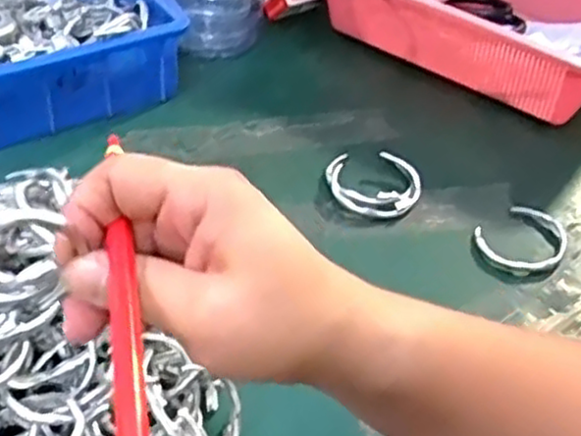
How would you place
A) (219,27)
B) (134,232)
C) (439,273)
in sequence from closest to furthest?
(134,232) → (439,273) → (219,27)

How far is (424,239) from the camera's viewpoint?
1.660 feet

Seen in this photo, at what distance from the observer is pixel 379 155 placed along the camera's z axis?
54.6 centimetres

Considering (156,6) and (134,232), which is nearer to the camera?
(134,232)

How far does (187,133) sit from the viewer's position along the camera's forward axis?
0.570 metres

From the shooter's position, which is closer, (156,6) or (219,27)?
(156,6)

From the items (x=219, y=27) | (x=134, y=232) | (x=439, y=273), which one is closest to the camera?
(x=134, y=232)

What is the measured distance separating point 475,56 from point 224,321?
1.440ft

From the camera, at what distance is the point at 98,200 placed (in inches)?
9.72

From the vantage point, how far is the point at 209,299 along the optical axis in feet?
0.779

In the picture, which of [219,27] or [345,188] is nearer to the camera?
[345,188]

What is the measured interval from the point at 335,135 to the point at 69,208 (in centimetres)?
39.0

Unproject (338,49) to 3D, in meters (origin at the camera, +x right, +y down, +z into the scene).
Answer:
(0.045, -0.161, 0.693)

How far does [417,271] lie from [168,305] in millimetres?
285

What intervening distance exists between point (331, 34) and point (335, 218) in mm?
254

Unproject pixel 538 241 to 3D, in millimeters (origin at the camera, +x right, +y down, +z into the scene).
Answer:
(174, 16, 517)

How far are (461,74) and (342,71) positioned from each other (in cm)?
11.5

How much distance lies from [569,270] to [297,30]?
13.72 inches

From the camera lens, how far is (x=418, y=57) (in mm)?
645

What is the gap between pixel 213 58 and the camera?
2.166 feet

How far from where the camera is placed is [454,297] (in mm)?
489

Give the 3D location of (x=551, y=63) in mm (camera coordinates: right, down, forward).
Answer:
(200, -119, 559)

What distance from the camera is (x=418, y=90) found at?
2.145 ft
